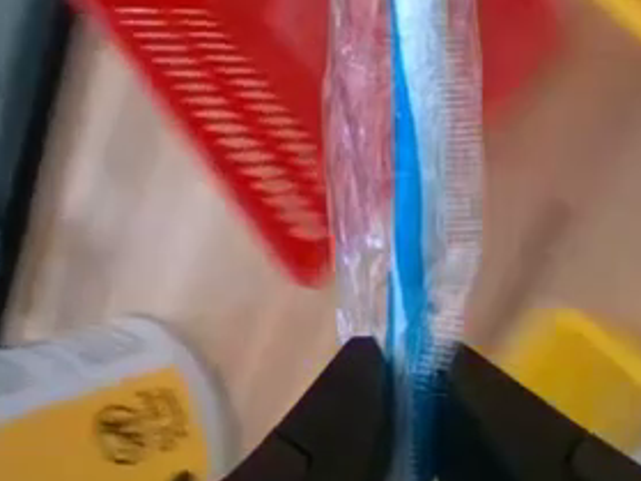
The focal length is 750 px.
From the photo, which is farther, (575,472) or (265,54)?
(265,54)

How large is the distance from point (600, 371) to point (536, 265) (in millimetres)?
57

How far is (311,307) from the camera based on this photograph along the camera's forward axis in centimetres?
30.1

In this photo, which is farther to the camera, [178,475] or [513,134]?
[178,475]

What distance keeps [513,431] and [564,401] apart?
0.144m

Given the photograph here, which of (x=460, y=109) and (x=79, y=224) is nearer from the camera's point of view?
(x=460, y=109)

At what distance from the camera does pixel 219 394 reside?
33.1cm

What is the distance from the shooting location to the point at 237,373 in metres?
0.327

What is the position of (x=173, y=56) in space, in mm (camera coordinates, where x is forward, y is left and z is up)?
(272, 53, 67)

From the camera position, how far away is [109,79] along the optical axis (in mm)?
352

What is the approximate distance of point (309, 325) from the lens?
30.3cm

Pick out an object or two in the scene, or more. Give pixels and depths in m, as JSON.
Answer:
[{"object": "blue-and-white toothbrush", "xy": [403, 104], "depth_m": 0.096}]

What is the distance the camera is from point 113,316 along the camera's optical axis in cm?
36.9

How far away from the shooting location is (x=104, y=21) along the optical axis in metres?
0.267

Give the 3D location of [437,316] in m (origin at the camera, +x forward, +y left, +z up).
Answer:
(0.095, -0.015, -0.010)

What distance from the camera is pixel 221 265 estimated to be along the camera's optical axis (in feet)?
1.068

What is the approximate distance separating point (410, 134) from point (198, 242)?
0.246 metres
